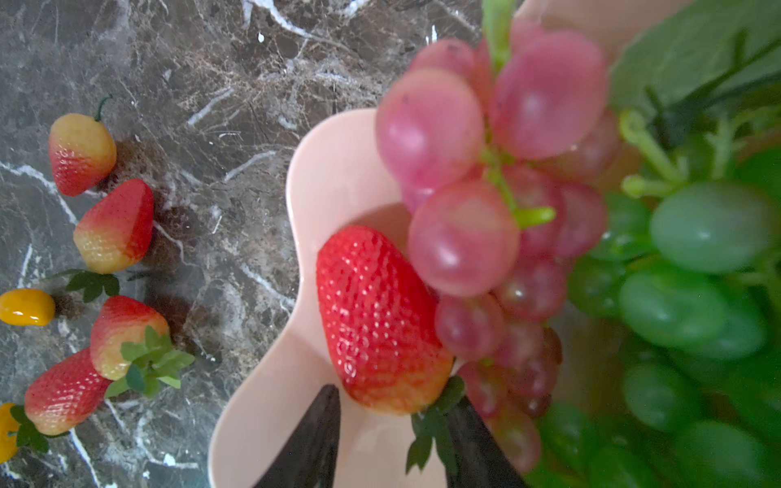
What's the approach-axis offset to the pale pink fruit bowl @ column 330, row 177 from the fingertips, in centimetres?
2.6cm

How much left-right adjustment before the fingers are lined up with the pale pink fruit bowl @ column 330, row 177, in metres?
Left: 0.018m

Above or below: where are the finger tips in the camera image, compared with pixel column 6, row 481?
Above

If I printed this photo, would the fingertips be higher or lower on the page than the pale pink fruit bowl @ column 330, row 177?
Lower

